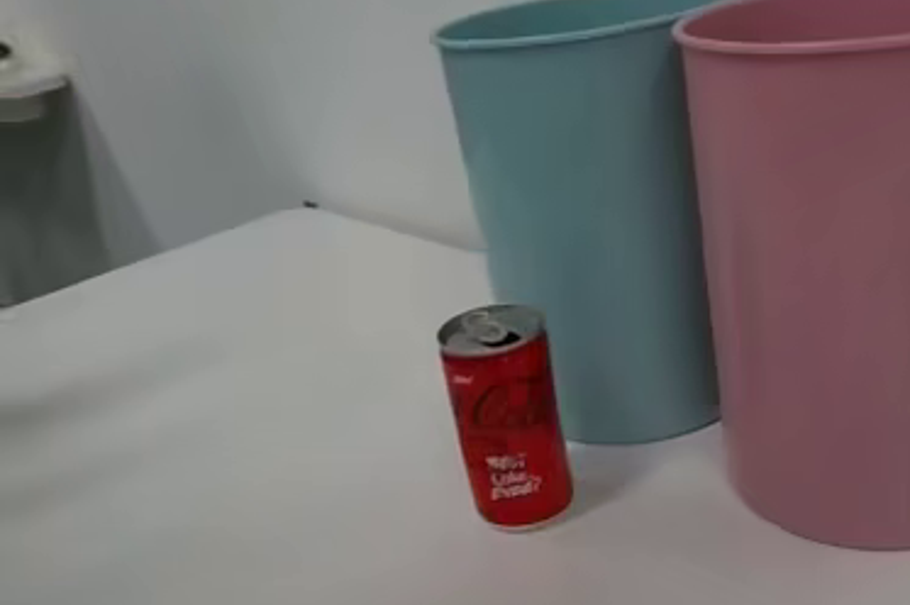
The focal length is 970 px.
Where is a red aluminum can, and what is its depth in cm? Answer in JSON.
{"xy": [498, 374], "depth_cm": 43.8}
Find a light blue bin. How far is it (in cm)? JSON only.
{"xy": [574, 147], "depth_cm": 45.6}
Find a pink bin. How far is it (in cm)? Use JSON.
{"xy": [884, 218], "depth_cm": 35.7}
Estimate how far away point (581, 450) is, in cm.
54.3
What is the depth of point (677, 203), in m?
0.477
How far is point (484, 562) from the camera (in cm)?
46.7
